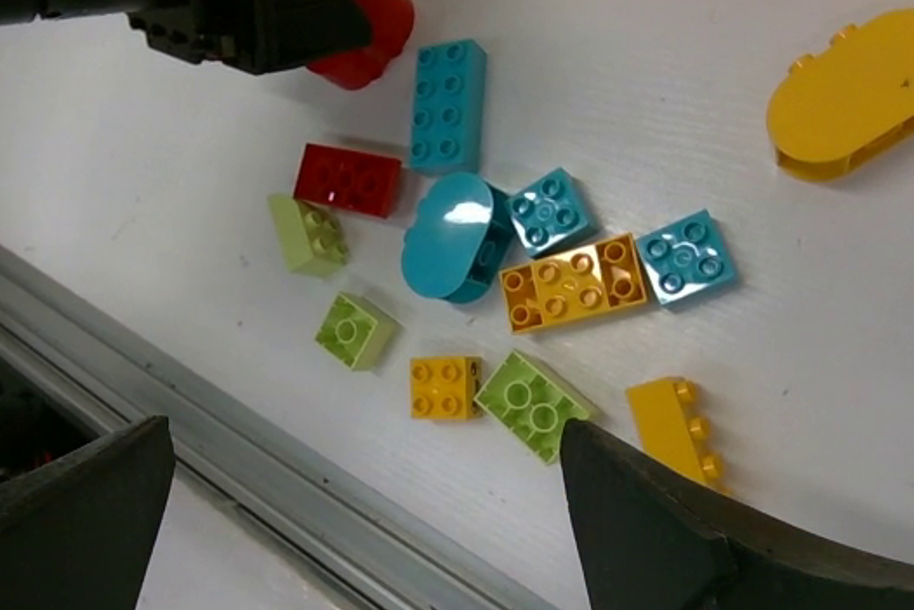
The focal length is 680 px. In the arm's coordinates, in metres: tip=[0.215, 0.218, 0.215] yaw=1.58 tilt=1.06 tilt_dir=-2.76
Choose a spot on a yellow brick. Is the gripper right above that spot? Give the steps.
Yellow brick: at (447, 379)
Spot straight below the gripper: (609, 417)
Offset right in the image ≈ -0.073 m
Offset up in the image ≈ 0.018 m
Image right, in the arm's axes = (cos(yaw), sin(yaw)) = (cos(1.58), sin(1.58)) = (-0.009, 1.000)
Image up, in the arm's axes = (-sin(yaw), cos(yaw)) = (-1.000, -0.009)
Move = offset right × image right + offset up × image up = -0.073 × (-0.009, 1.000) + 0.018 × (-1.000, -0.009) = (-0.017, -0.073) m
Target = tip + move = (0.215, 0.218) + (-0.017, -0.073) = (0.198, 0.145) m
Length of the move = √((-0.017)² + (-0.073)²) = 0.075 m
Lined up (within 0.02 m)? 0.075 ≥ 0.02, so no
